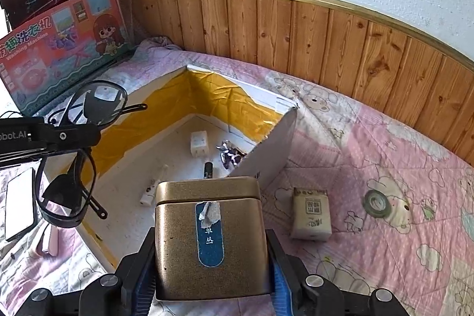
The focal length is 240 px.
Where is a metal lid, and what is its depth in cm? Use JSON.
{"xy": [232, 187], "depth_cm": 10.1}
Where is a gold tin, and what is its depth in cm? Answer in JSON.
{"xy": [236, 259], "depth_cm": 8.7}
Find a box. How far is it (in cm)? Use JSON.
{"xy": [80, 35], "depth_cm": 63.9}
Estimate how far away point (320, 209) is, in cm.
31.0
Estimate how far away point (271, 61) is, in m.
0.591
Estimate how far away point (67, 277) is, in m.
0.291
